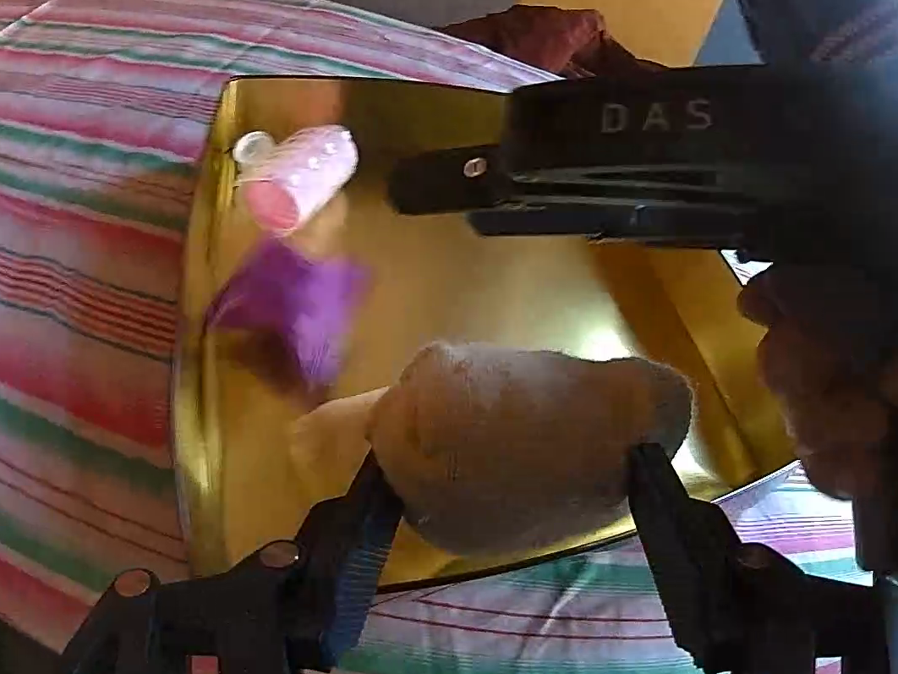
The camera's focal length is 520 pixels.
> Pushing the soft beige plush toy away from the blurred purple pouch: left or right, camera view?
right
> To crop this photo so the soft beige plush toy stays in but the pink hair roller is cut off, which side should I trim from, left or right?
left
> To reach the blurred purple pouch from the image centre, should the gripper move towards or away from the image's left edge?
towards
> If the photo were a map with north at the top, would the pink hair roller be north of the blurred purple pouch?
yes
